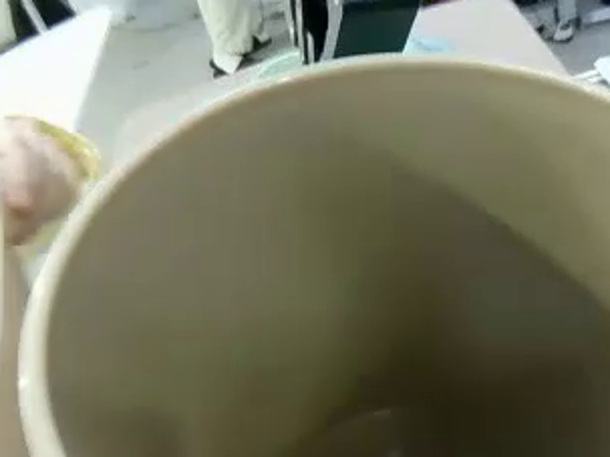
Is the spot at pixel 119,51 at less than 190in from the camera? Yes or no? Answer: yes
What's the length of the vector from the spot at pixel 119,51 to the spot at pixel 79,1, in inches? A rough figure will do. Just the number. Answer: 21
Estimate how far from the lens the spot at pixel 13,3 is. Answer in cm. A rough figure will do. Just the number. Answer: 394
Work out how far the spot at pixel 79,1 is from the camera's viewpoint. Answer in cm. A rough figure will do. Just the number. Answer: 395
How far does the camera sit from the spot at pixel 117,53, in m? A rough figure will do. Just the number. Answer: 3.71
